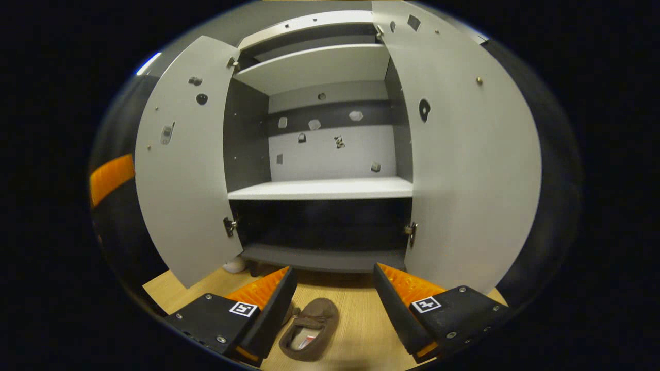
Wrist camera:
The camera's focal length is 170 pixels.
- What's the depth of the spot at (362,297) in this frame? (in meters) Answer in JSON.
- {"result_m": 0.352}
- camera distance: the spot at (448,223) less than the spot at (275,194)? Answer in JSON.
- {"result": true}
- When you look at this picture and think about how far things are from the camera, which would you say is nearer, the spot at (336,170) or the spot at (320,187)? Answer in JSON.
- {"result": "spot at (320,187)"}
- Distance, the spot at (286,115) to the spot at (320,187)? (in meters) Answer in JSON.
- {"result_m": 0.419}
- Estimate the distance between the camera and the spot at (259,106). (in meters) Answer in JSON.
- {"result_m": 0.535}
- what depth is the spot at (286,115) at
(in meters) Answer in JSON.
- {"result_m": 0.606}
